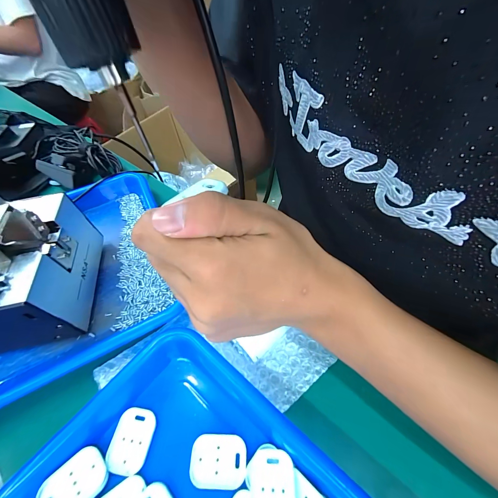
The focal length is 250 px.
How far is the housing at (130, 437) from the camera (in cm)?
19.0
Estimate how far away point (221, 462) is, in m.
0.178
